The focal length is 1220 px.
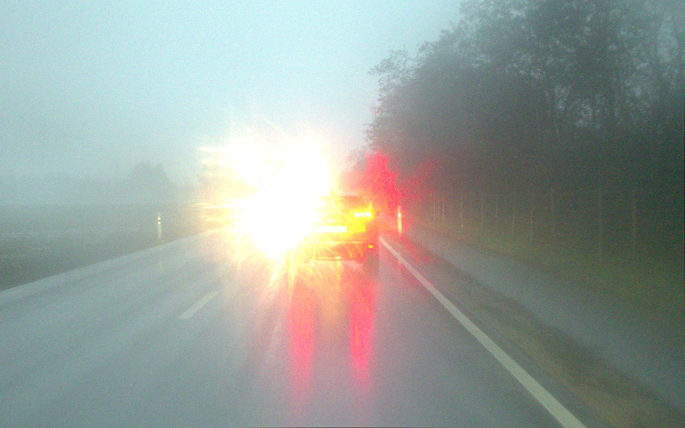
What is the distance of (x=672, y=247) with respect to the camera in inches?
1116

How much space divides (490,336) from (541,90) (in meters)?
26.1

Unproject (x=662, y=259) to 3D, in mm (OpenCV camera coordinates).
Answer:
(7808, 1190, 29617)

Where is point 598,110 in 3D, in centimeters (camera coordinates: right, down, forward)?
(811, -310, 3842)

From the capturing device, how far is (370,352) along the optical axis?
21.8 meters

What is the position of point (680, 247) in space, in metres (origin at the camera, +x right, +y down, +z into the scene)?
(7.83, 0.86, 28.10)

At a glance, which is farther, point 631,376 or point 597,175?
point 597,175

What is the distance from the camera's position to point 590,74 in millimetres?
38387

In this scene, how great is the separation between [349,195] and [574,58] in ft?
62.1

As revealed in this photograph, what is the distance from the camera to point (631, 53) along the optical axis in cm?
3852

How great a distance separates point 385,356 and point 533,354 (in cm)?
932

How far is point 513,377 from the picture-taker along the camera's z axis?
11138mm

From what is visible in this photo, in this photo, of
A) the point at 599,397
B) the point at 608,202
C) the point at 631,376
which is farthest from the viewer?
the point at 608,202

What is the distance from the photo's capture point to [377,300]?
21746 mm

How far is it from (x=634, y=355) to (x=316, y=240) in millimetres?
9464

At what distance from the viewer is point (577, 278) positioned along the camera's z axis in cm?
2518

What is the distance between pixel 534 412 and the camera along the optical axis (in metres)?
9.14

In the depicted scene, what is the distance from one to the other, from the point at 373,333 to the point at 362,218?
6.70 ft

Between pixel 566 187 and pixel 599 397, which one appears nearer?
pixel 599 397

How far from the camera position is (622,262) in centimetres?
2746

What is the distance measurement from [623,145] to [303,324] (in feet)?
46.2

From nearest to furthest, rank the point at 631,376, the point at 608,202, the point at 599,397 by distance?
1. the point at 599,397
2. the point at 631,376
3. the point at 608,202
